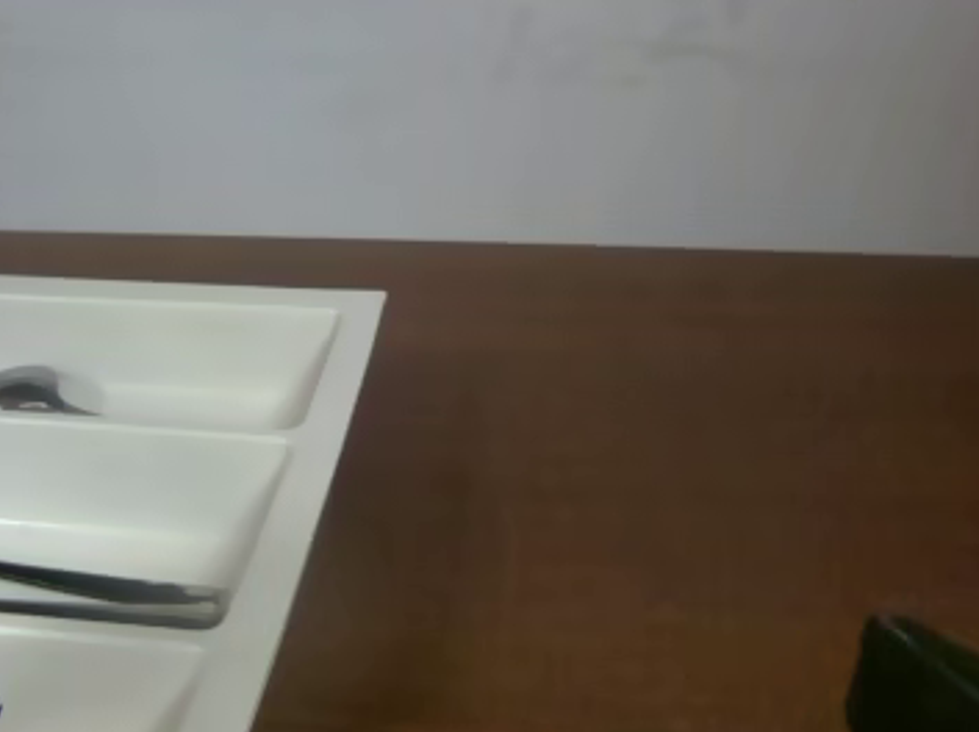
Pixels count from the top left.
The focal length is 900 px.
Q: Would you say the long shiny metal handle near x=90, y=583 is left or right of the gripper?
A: Left.
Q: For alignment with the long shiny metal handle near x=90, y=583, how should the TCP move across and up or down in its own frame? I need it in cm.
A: Left: 12.1 centimetres, down: 15.6 centimetres.
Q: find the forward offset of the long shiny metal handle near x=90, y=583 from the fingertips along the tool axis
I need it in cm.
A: 19.3 centimetres.
